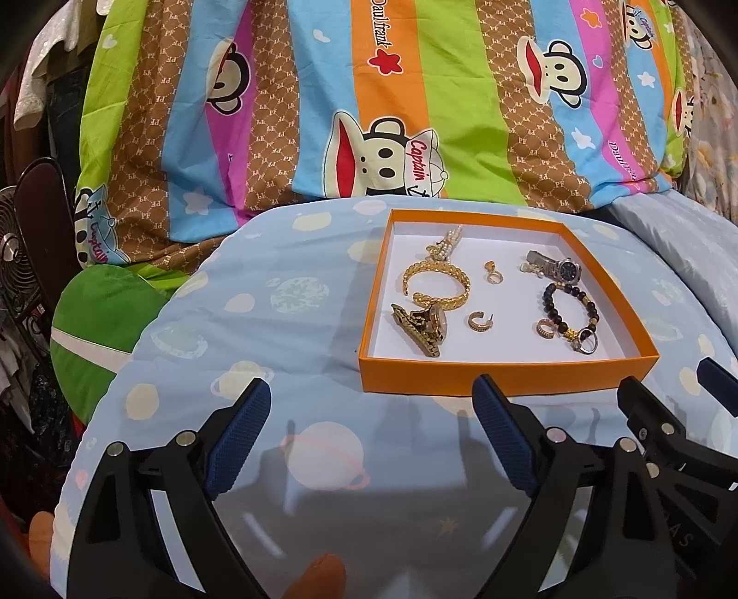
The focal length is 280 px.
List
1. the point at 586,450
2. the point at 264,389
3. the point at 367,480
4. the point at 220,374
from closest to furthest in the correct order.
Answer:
the point at 586,450 → the point at 264,389 → the point at 367,480 → the point at 220,374

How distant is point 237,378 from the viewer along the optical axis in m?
0.173

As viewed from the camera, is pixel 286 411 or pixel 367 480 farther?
pixel 286 411

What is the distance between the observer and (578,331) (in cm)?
17.4

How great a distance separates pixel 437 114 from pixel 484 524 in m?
0.552

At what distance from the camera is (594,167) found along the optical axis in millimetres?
388

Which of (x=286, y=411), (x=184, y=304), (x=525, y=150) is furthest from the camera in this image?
(x=525, y=150)

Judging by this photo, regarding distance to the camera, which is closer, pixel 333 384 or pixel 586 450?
pixel 586 450

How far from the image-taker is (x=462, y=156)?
0.443 metres

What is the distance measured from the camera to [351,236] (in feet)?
1.028

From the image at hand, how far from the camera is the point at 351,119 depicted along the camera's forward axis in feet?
1.324

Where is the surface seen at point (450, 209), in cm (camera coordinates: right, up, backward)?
(11.2, 12.3, -36.5)

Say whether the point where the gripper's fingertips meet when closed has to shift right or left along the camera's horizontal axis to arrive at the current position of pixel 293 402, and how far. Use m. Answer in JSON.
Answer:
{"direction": "left", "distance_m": 0.045}

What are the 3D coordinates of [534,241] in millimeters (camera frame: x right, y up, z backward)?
(192, 67, -284)

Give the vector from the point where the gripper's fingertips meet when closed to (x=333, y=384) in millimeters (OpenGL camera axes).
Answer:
(-22, -17, -38)

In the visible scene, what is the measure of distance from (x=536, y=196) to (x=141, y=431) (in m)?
0.620

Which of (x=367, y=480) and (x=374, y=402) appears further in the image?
(x=374, y=402)

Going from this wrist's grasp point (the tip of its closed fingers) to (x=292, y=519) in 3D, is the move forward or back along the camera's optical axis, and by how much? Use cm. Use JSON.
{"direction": "back", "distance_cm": 2.7}

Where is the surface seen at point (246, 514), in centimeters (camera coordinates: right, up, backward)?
(-6.2, -10.9, -10.4)

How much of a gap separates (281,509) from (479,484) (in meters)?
0.100

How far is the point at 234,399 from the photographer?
16.0 centimetres

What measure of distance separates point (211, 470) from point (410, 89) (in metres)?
0.571

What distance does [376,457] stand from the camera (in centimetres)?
13.1

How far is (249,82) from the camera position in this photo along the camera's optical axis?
446mm

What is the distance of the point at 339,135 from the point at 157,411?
1.546 ft

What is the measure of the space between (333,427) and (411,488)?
0.179 ft

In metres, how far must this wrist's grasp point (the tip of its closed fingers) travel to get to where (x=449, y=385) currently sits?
0.050
